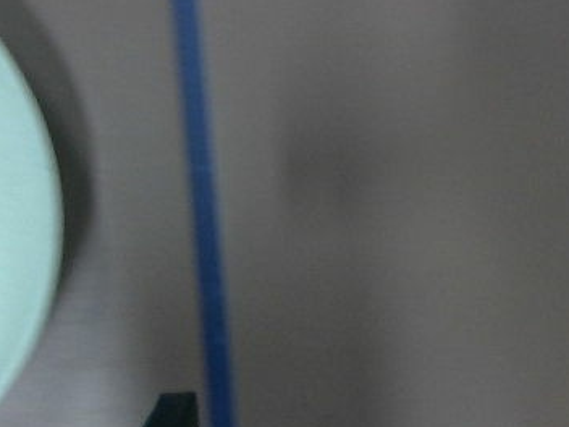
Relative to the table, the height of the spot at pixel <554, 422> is 0 mm.
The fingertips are 131 mm off the table.
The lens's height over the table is 285 mm.
